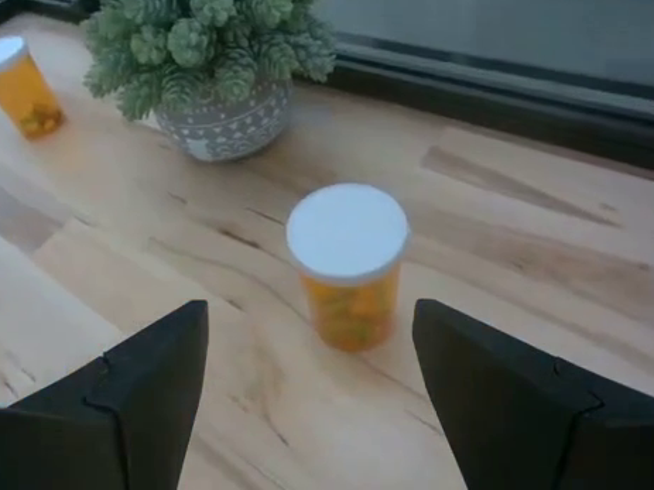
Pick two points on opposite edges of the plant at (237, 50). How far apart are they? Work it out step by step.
Actual size ≈ 13.5 cm
Opposite edges: (89, 50), (334, 50)
Size in pixels = 334 - 89 = 245 px
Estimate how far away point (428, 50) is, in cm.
32.1
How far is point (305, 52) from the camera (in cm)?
25.1
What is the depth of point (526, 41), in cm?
31.0
